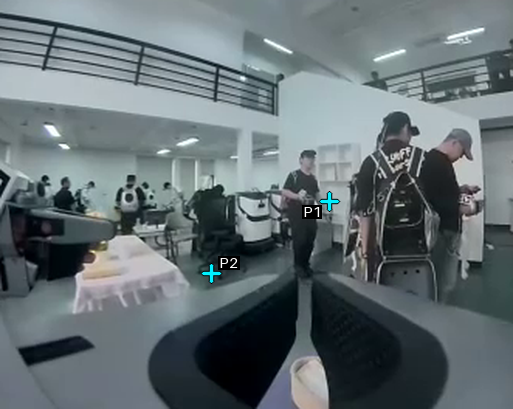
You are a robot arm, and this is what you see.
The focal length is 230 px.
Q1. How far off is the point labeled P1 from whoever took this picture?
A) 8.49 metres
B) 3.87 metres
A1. B

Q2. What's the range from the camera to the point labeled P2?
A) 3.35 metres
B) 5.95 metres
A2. A

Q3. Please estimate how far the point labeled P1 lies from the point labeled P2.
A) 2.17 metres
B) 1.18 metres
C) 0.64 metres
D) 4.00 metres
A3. A

